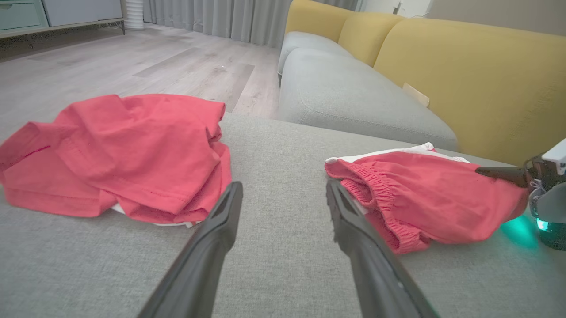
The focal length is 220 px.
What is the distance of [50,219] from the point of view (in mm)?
176

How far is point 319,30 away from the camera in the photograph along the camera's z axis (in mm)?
2491

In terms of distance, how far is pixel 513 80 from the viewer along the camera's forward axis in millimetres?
587

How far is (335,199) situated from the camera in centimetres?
9.1

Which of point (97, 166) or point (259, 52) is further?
point (259, 52)

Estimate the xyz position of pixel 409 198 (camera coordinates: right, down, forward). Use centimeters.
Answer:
(12.2, 2.8, 20.5)

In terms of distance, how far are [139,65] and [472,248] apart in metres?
2.06

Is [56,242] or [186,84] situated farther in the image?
[186,84]

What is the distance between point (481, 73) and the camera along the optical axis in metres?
0.69

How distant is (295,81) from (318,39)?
155.5 cm

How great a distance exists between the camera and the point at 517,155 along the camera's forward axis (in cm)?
60.5

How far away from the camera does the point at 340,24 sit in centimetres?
241.6

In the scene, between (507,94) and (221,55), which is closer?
(507,94)

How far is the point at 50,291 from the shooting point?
138mm

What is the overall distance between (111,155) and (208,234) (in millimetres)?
170

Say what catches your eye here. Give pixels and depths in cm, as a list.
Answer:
- yellow sofa (464, 75): 75.7 cm
- shorts (424, 194): 22.9 cm
- crumpled garment (124, 146): 18.8 cm

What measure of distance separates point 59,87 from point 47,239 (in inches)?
58.39

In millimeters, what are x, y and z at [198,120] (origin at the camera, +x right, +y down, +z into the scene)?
(-81, -46, 205)
